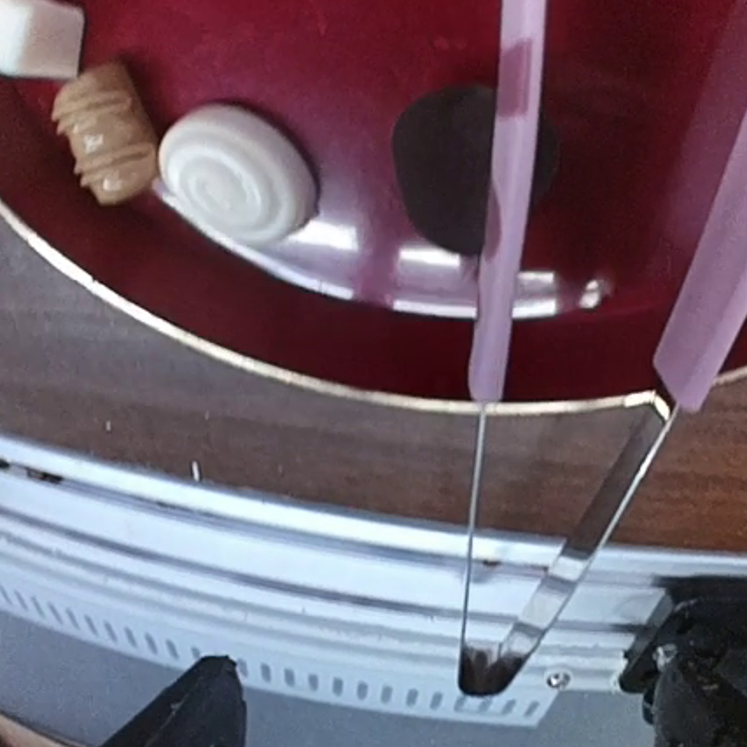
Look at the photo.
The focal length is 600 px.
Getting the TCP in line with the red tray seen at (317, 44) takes 1.1 in left and 4.2 in up.
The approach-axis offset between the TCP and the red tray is 2.7 in.
